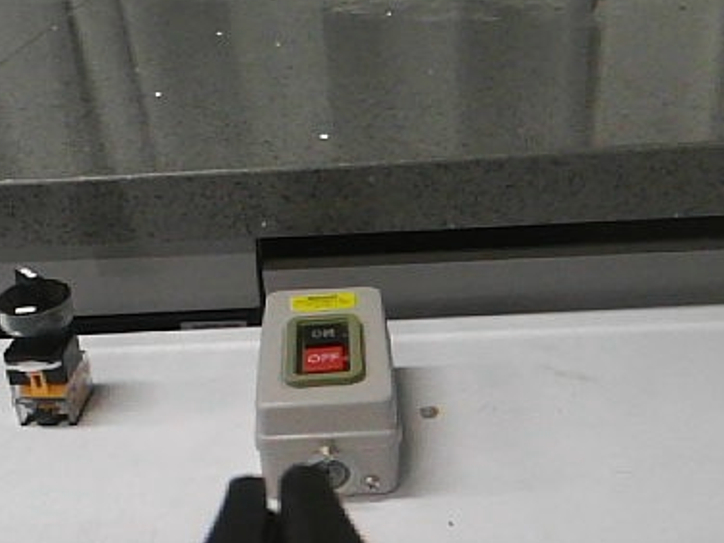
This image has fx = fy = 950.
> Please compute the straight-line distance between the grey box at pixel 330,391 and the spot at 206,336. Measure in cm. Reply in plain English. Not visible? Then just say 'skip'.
Around 16.3 cm.
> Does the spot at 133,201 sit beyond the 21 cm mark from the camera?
Yes.
